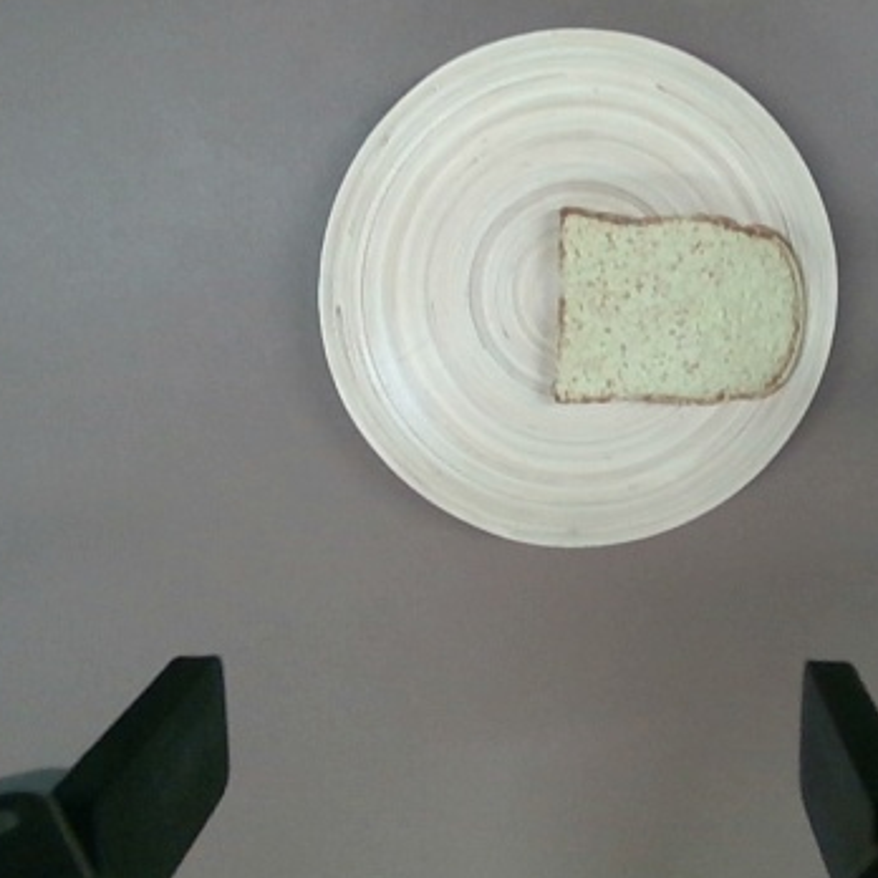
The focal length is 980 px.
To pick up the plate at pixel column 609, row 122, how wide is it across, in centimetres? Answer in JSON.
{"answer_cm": 30.4}

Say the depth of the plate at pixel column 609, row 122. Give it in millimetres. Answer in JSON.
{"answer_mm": 573}

